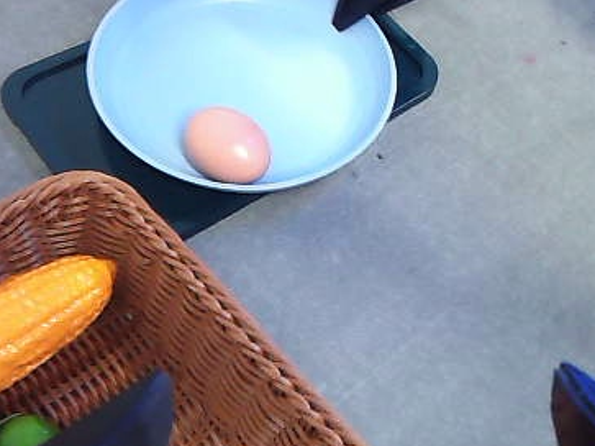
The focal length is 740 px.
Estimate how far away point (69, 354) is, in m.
0.39
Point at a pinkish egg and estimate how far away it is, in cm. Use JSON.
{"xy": [227, 146], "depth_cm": 45.1}
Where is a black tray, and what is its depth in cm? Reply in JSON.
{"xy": [48, 102], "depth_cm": 49.1}
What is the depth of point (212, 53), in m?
0.54
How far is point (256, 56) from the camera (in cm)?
54.0
